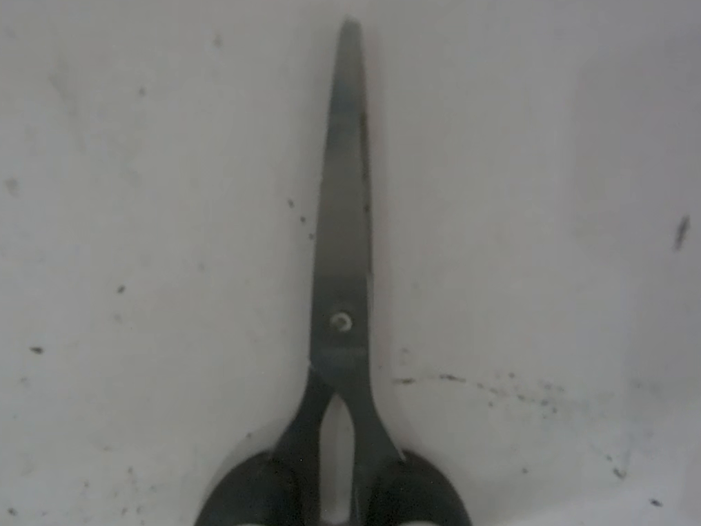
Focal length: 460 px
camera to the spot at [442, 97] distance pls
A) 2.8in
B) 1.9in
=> A
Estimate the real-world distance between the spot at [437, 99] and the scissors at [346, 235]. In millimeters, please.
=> 23mm
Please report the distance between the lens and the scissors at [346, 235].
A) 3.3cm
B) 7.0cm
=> B
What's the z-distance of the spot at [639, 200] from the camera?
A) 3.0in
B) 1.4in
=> A
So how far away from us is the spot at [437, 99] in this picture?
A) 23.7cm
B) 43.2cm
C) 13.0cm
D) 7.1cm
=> D
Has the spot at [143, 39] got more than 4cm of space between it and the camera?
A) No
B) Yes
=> B
